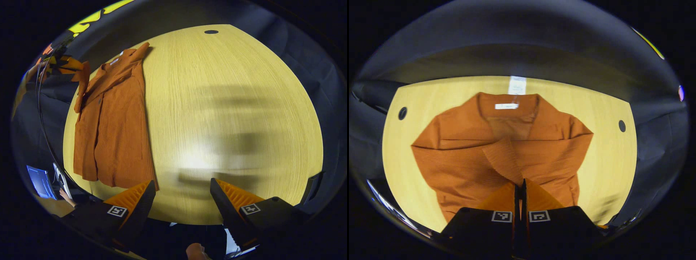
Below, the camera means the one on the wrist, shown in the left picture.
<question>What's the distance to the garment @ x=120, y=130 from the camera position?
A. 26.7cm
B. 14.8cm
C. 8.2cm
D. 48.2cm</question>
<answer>A.</answer>
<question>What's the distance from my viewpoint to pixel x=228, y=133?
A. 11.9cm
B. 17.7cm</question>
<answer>B.</answer>
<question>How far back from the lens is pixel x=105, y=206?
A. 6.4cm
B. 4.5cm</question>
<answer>A.</answer>
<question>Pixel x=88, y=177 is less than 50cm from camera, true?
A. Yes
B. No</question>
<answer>A.</answer>
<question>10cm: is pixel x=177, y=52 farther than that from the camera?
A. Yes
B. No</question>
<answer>A.</answer>
